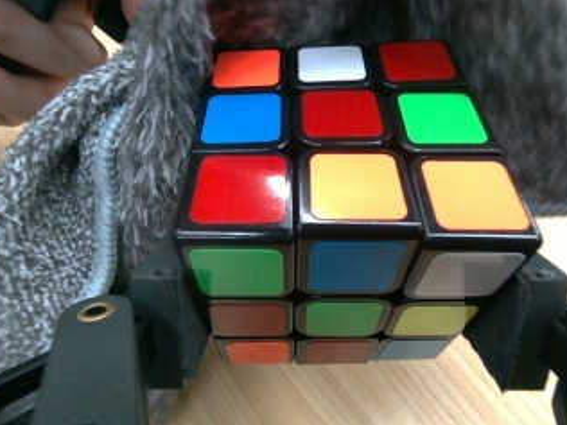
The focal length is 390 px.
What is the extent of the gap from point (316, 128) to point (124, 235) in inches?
3.06

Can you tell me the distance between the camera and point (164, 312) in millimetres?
71

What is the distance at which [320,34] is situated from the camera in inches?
4.29

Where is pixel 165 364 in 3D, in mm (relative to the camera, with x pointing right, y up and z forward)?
(-22, -29, 75)

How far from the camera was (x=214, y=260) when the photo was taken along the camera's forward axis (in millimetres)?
70

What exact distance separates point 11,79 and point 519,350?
18.1 cm

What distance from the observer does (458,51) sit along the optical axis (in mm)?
96

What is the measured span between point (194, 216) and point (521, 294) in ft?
0.20

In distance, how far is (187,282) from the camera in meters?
0.08

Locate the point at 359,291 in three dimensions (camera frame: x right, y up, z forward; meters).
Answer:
(0.015, -0.016, 0.077)

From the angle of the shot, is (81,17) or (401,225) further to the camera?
(81,17)

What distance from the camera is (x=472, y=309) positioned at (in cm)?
8.2

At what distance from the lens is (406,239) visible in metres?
0.07

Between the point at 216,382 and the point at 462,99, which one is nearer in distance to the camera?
the point at 462,99

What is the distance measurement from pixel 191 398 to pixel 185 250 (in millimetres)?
124

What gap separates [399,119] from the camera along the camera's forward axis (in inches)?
3.14

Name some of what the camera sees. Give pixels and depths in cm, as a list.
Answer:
- scrambled cube (350, 203): 6.8 cm

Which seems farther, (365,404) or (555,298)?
(365,404)
